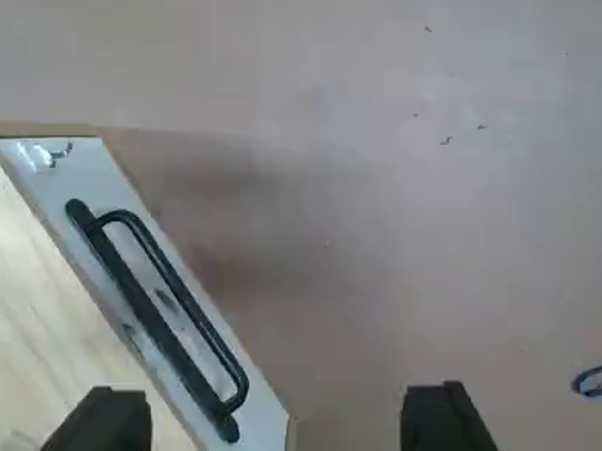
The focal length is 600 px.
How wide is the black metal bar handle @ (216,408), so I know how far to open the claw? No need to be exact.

0.04 meters

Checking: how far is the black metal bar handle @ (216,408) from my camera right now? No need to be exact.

0.42 meters

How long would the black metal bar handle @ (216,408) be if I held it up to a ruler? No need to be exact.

0.17 meters

